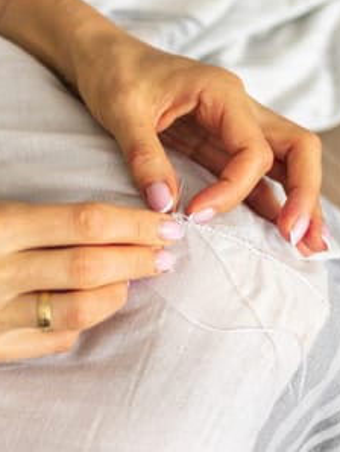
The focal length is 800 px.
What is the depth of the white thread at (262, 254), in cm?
57.3
